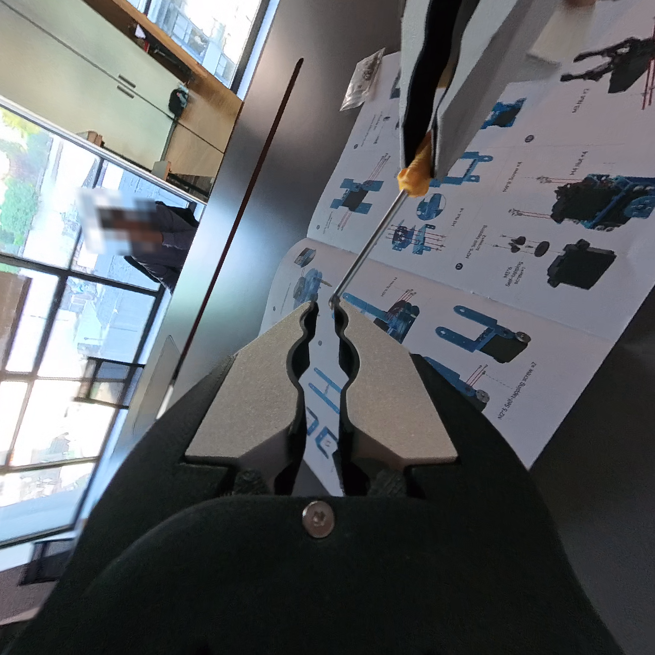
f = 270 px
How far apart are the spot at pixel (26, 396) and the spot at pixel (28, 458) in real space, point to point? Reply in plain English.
Straight-line distance, the spot at pixel (26, 396) to the spot at pixel (28, 458): 2.9 feet.
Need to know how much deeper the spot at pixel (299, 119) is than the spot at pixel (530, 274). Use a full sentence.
The camera's distance to the spot at pixel (299, 119) is greater than its distance to the spot at pixel (530, 274) by 0.7 feet.
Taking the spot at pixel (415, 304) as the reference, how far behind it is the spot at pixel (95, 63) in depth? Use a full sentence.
In this image, the spot at pixel (95, 63) is behind the spot at pixel (415, 304) by roughly 8.0 feet.
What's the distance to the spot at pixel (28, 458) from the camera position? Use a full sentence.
The spot at pixel (28, 458) sits 10.6 feet from the camera.
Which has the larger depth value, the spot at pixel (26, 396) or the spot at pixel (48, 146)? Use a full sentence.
Comparing the spot at pixel (48, 146) and the spot at pixel (26, 396), the more distant object is the spot at pixel (26, 396).
